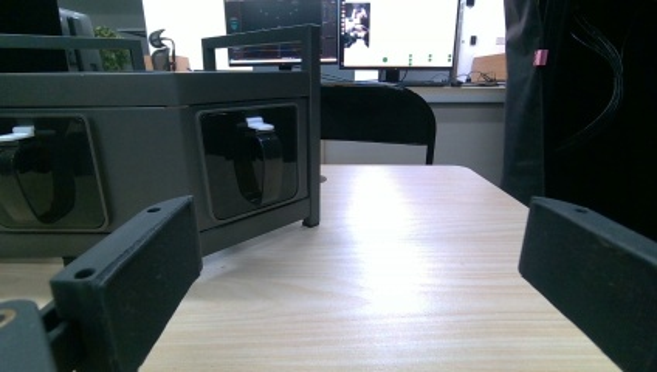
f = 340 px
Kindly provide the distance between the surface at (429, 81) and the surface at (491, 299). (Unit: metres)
1.77 m
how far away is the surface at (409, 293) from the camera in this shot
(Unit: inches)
6 in
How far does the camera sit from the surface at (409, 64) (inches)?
70 in
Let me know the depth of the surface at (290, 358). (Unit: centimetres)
12 cm
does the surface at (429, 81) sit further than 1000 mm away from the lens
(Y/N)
Y
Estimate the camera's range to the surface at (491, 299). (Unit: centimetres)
16 cm
